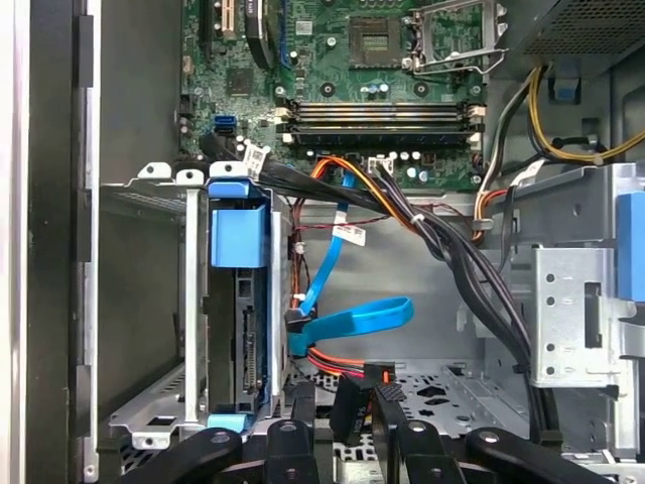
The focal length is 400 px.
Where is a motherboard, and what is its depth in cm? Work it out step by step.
Location: (309, 80)
Edge pixels: (181, 95), (485, 95)
Size in pixels = 485 − 181 = 304 px
Actual size ≈ 24.1 cm
Distance from the camera = focal length × actual size / size in pixels = 400 × 24.1 / 304 = 31.7 cm
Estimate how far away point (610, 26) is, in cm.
25.3
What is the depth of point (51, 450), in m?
0.165
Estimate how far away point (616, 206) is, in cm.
17.3
